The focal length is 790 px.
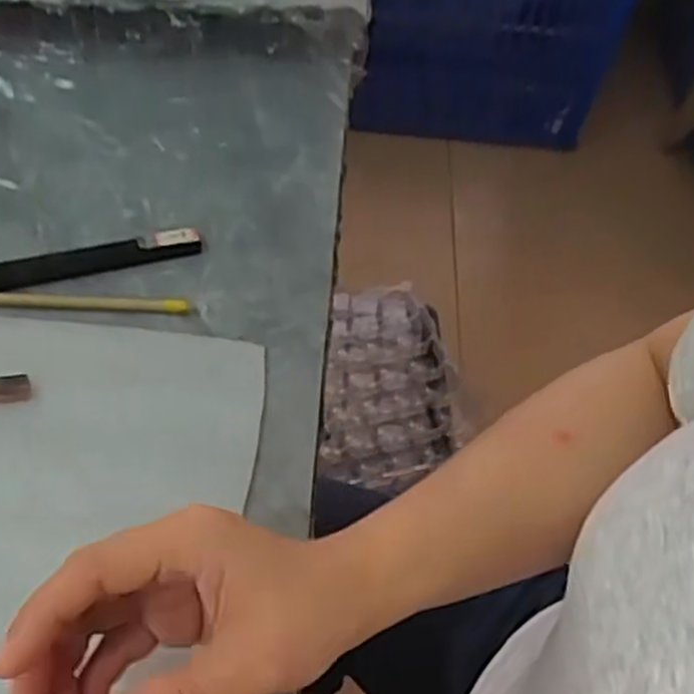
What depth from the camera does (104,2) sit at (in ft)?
1.843

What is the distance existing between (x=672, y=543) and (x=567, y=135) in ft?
6.493

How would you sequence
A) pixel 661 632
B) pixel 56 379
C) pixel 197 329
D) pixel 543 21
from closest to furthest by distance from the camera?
pixel 661 632
pixel 56 379
pixel 197 329
pixel 543 21

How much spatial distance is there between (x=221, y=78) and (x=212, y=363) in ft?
0.896

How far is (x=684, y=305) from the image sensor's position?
245.4 cm

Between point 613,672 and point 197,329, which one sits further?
point 197,329

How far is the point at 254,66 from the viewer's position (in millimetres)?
602

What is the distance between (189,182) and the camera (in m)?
0.502

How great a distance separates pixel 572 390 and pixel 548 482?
0.052 meters

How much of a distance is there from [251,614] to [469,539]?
4.09 inches

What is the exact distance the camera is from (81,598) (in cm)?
22.6

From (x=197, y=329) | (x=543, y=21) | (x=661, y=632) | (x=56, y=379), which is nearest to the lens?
(x=661, y=632)

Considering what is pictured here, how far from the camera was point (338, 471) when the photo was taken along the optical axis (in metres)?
1.097

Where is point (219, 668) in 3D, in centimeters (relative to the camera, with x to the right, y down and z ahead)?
(-4.0, 9.9, 22.9)

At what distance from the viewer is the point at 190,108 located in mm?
604

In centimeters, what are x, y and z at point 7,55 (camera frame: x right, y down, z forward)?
(-23.7, -19.6, 57.3)

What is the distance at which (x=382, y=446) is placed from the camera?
1119mm

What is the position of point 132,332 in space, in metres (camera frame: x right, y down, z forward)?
(-0.113, -0.005, 0.413)

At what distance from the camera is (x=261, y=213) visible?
1.627 ft

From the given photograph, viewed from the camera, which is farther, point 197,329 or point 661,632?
point 197,329

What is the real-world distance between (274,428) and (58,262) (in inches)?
6.24

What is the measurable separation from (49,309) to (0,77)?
24.6 centimetres

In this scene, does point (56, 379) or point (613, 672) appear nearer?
point (613, 672)
